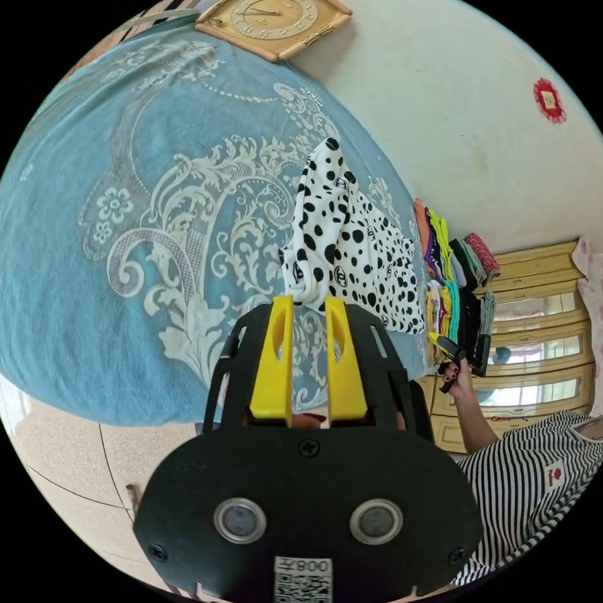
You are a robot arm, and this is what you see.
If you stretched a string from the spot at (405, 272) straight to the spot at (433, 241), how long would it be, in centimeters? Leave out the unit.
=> 66.5
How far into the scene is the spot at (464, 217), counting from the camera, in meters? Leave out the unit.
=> 1.178
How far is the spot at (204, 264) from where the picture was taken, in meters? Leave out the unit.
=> 0.218
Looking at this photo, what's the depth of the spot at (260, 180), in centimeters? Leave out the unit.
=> 29.4
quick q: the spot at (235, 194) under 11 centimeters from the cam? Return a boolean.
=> False
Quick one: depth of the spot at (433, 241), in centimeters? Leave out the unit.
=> 103.1
